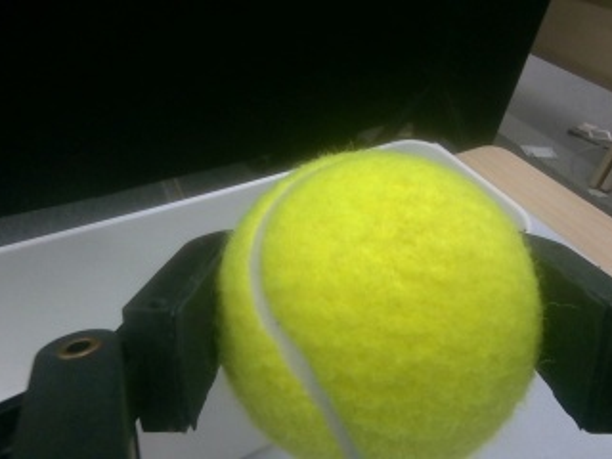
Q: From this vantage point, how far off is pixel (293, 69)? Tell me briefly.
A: Roughly 1.151 meters from the viewpoint.
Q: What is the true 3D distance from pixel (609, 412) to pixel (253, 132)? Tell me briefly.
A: 1.231 meters
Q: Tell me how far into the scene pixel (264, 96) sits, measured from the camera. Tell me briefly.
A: 1.171 meters or so.
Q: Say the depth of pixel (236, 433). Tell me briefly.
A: 0.182 meters from the camera.
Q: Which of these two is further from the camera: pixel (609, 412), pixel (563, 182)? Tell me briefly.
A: Pixel (563, 182) is the more distant one.
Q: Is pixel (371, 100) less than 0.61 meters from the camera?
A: no
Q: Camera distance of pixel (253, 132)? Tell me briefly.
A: The camera is 1.240 meters from pixel (253, 132).
